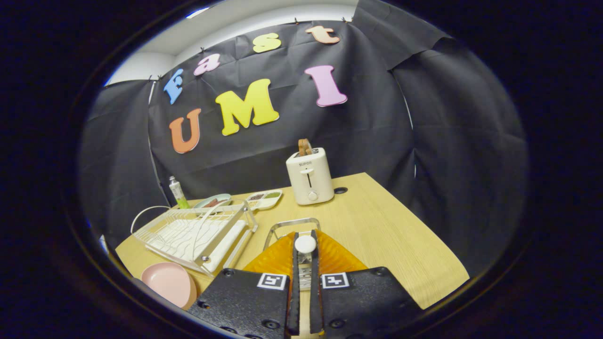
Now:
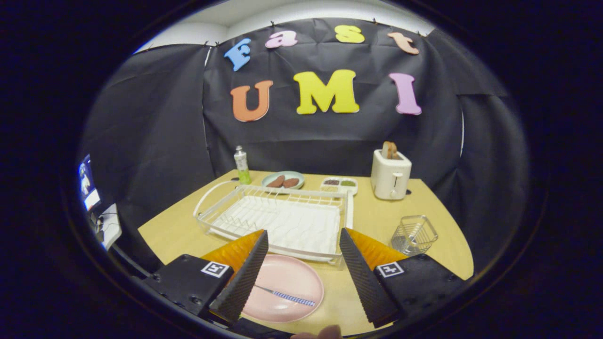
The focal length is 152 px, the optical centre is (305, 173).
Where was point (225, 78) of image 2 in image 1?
[165, 112]
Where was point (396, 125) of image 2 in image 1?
[322, 120]
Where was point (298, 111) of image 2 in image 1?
[224, 133]
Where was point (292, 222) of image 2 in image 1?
[197, 239]
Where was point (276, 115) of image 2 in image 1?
[207, 141]
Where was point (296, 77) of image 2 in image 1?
[217, 100]
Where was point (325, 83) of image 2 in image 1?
[242, 98]
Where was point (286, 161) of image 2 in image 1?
[223, 185]
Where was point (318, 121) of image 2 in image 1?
[243, 138]
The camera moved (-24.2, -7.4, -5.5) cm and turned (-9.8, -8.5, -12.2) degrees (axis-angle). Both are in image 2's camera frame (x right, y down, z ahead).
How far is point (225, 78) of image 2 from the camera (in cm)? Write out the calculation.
Match in image 1: (165, 112)
Lens distortion: too large to triangulate
Depth by eye ≈ 75.8 cm
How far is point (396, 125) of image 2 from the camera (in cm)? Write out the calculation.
Match in image 1: (322, 120)
Lens distortion: too large to triangulate
Depth by eye ≈ 68.2 cm
